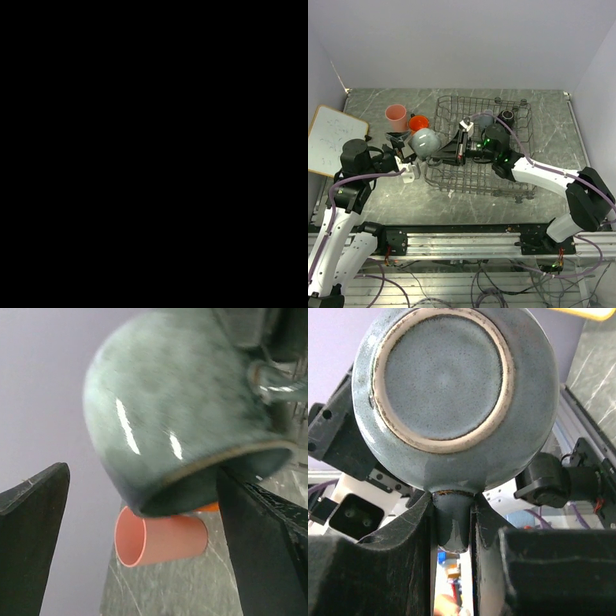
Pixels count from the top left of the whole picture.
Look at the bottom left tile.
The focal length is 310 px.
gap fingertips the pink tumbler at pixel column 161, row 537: 306 mm
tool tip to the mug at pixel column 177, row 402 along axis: 6 mm
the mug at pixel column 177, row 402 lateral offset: right: 11 mm
